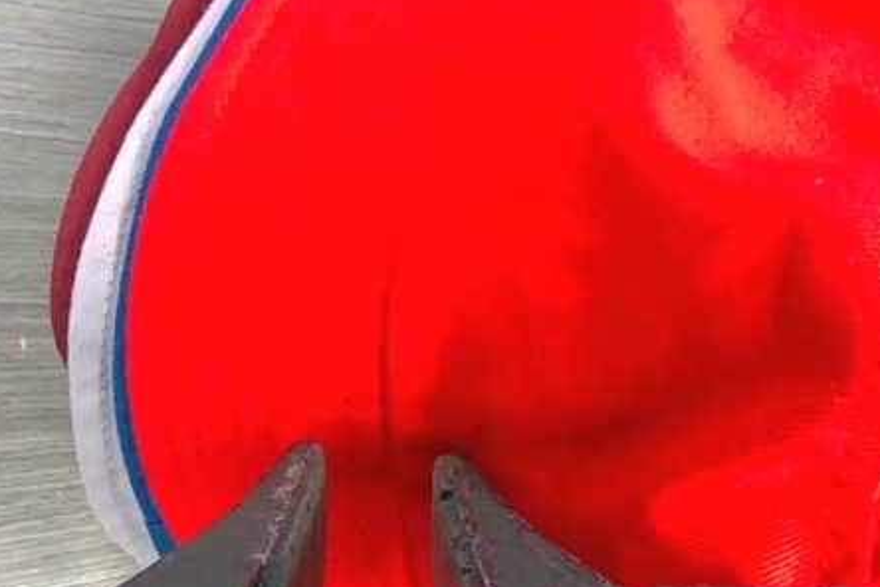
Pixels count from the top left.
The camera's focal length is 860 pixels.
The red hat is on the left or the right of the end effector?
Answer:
right
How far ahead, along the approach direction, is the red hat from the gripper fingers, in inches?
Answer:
0.4 inches
